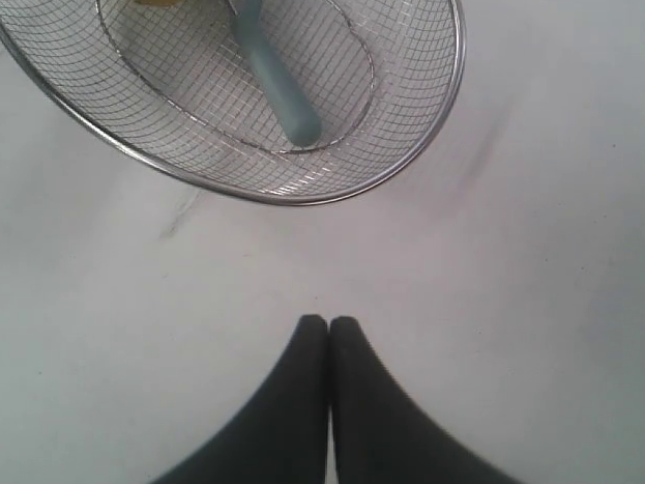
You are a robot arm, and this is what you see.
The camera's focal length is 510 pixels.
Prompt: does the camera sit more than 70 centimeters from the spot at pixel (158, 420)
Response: nope

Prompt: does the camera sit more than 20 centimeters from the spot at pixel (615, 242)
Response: yep

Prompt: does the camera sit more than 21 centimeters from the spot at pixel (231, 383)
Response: yep

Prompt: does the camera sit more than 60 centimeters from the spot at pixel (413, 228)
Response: nope

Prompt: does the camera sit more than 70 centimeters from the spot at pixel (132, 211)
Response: nope

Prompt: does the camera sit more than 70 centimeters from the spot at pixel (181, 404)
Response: nope

